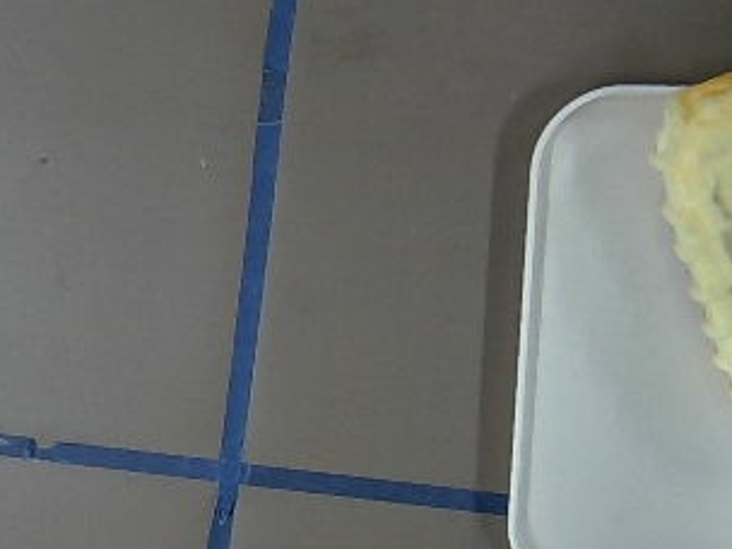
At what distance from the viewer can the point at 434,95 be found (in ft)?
1.52

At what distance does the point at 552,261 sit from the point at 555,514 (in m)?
0.11

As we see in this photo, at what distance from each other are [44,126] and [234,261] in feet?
0.32

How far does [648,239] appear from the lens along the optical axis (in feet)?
1.57

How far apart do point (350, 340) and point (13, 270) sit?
0.484ft

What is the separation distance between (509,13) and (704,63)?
8.1 cm

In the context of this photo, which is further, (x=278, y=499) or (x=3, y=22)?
(x=278, y=499)

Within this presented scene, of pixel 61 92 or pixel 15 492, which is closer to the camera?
pixel 61 92

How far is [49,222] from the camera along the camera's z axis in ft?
1.52

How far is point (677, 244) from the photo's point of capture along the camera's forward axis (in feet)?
1.48

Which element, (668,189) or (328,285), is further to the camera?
(328,285)

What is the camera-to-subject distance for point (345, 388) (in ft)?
1.59

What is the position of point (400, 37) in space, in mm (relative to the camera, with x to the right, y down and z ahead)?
(14, -96, 460)

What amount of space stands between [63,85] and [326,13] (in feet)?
0.37

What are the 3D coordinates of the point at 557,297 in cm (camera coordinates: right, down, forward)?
(7.9, 1.0, 48.1)

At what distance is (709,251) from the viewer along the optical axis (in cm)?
44.3

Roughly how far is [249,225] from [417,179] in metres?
0.07

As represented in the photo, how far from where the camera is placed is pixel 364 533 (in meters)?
0.50

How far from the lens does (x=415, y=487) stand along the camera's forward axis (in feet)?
1.62

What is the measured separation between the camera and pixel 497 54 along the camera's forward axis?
1.521 ft

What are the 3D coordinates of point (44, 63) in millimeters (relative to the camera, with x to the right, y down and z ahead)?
(-132, -87, 452)
